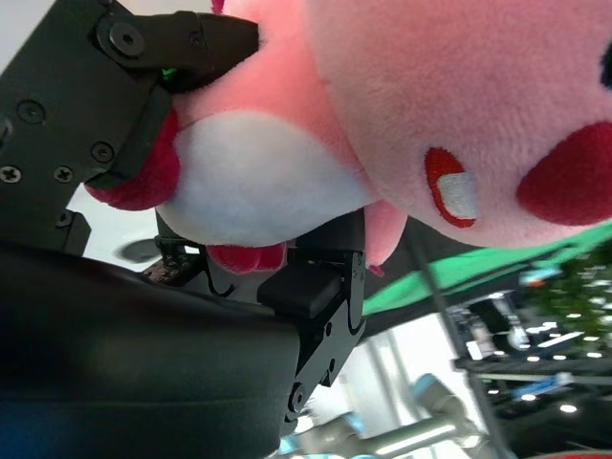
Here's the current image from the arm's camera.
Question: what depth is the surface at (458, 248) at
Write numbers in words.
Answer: sixty-seven centimetres

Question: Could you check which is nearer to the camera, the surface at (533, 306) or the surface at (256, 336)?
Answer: the surface at (256, 336)

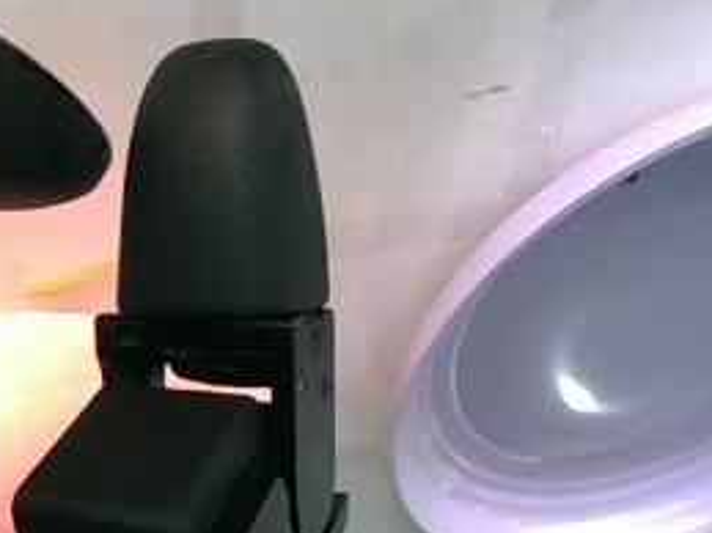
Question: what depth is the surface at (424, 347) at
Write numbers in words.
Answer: thirty-one centimetres

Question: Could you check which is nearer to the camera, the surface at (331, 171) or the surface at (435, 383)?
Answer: the surface at (331, 171)

